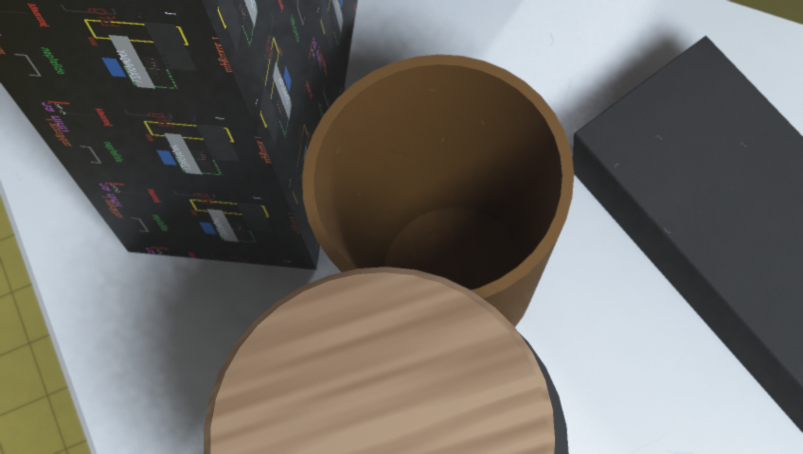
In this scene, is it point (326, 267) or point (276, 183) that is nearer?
point (276, 183)

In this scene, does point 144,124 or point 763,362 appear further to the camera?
point 763,362

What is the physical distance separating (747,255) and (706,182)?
0.025 m

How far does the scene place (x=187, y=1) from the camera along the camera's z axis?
1.066 feet

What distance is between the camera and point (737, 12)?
19.96 inches

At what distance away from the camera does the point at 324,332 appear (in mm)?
348

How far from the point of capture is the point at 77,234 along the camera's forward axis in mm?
500

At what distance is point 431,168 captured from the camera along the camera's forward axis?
465 mm

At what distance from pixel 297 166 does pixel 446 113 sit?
45 mm

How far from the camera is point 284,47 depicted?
0.410 m

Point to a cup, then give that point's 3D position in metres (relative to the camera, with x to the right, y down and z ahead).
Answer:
(442, 177), at (0.012, -0.015, 0.471)

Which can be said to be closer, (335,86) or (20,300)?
(335,86)

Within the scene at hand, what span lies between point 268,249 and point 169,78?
0.390 ft

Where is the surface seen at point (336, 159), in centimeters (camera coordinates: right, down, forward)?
(-1.8, -1.8, 42.5)

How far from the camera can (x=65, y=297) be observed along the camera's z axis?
0.493 m

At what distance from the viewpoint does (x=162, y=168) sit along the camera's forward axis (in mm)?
420

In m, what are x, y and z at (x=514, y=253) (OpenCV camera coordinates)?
(0.035, 0.008, 0.481)

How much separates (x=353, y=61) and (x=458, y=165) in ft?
0.225
